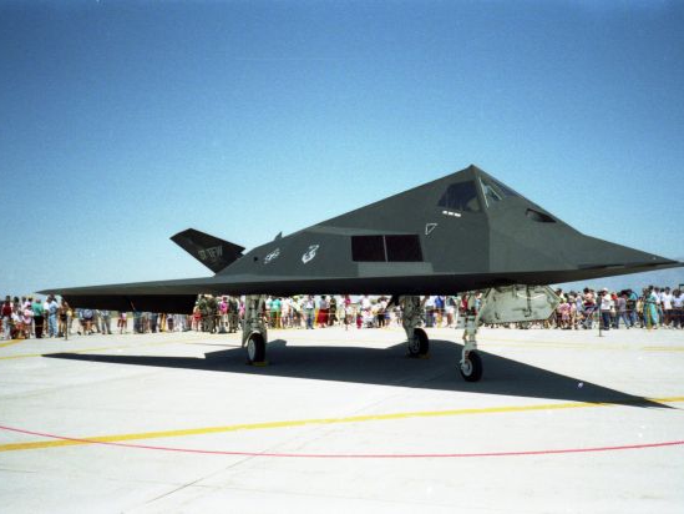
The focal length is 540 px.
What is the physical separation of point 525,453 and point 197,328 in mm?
24341

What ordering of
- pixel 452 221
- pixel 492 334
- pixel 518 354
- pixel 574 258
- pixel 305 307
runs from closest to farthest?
1. pixel 574 258
2. pixel 452 221
3. pixel 518 354
4. pixel 492 334
5. pixel 305 307

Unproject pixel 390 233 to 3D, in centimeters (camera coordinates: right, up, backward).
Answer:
(88, 42, -981)

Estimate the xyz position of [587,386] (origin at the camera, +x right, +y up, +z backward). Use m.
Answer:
(4.10, -2.16, -9.17)

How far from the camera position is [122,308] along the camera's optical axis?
14678mm

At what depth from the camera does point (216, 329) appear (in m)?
27.4

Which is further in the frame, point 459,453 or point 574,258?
point 574,258

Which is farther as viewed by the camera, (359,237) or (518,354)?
(518,354)

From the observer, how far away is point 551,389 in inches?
346

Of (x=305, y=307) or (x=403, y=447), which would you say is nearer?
(x=403, y=447)

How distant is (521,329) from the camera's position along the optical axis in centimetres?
2590

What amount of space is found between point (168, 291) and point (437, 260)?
664 centimetres

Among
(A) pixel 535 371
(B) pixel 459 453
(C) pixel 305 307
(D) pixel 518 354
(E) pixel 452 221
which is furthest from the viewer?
(C) pixel 305 307

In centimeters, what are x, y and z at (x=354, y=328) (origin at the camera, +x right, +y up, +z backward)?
(63, -363, -2744)

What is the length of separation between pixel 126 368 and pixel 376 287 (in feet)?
19.7

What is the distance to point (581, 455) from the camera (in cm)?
510

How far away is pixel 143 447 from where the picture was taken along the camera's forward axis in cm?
552

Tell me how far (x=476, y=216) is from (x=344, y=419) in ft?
13.5

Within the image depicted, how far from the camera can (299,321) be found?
29.2m

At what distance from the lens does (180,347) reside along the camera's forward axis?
56.9ft

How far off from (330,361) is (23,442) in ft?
26.6

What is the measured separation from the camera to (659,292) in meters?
28.6

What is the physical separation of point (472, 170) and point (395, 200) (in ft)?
5.23
